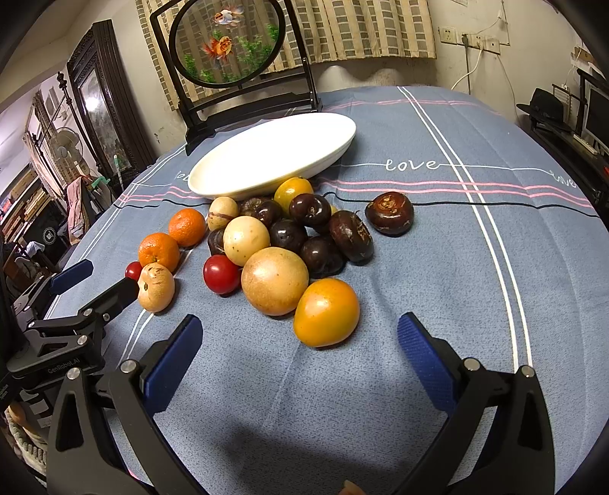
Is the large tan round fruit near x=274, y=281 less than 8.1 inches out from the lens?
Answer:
yes
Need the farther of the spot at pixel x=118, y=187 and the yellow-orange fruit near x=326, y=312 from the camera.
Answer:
the spot at pixel x=118, y=187
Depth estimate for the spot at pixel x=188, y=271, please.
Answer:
about 21.5 centimeters
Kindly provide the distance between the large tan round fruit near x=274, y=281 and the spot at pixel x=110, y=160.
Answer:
about 197.2 centimeters
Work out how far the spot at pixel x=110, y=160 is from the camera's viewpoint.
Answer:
about 126.7 centimeters
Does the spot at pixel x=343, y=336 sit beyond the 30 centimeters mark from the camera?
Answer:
no
